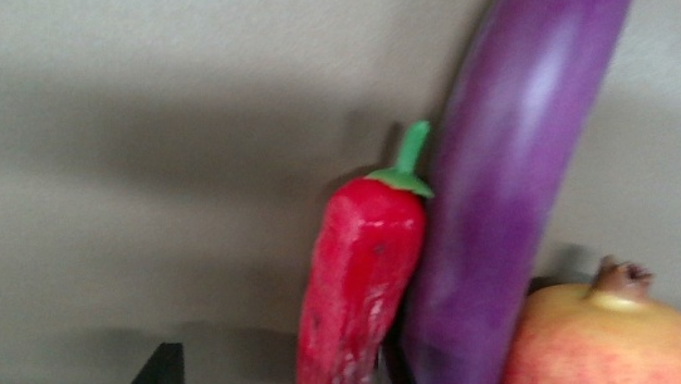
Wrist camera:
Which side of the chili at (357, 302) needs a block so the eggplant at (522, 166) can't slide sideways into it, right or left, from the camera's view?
Right
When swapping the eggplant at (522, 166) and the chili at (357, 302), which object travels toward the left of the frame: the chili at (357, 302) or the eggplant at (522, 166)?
The eggplant
